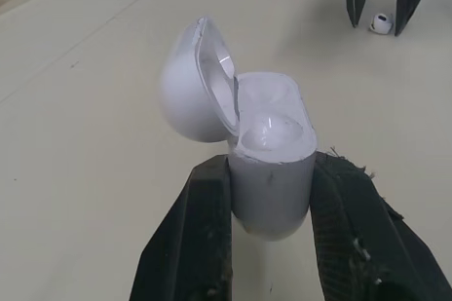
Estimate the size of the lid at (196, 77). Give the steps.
Actual span ≈ 3.0 cm
Opposite edges: (193, 23), (201, 142)
Span in pixels = √((201 − 193)² + (142 − 23)²) = 119 px
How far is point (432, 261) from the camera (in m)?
0.063
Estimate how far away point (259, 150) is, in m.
0.083
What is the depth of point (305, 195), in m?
0.088
